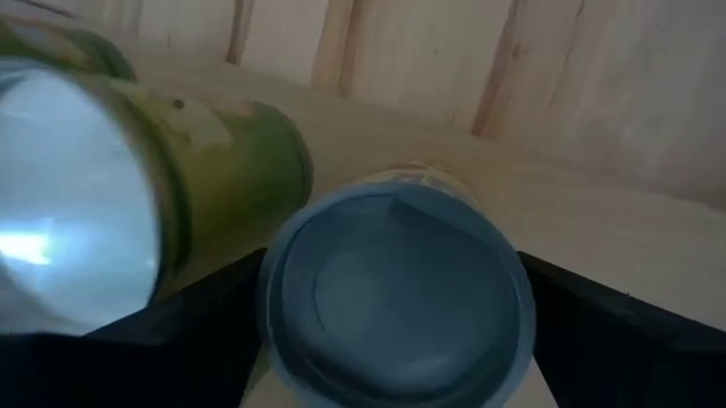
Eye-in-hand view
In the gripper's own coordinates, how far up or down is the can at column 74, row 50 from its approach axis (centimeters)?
up by 6.5 cm
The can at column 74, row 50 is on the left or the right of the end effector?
left
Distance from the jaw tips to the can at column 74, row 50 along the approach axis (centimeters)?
6.9 cm
